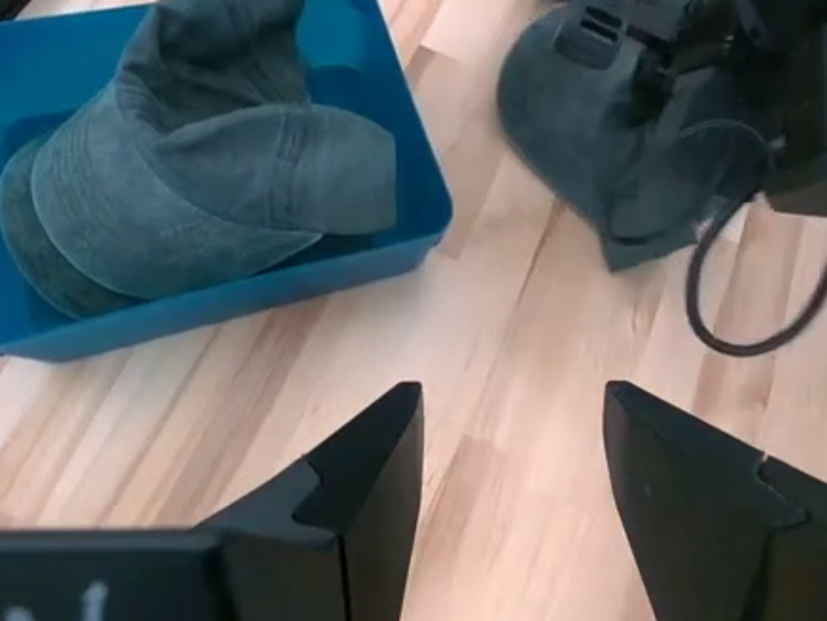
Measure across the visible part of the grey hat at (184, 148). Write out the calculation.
Real size ≈ 13.1 cm
Endpoints: (142, 22), (229, 279)
Apparent size = √((229 - 142)² + (279 - 22)²) = 271 px
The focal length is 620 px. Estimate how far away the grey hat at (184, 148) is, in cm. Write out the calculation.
Distance = focal length · real size / apparent size = 620 · 13.1 / 271 = 30.0 cm
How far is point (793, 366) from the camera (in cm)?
42.7
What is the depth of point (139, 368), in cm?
35.1
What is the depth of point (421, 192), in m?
0.369
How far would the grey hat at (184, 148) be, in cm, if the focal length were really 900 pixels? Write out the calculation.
Distance = focal length · real size / apparent size = 900 · 13.1 / 271 = 43.5 cm
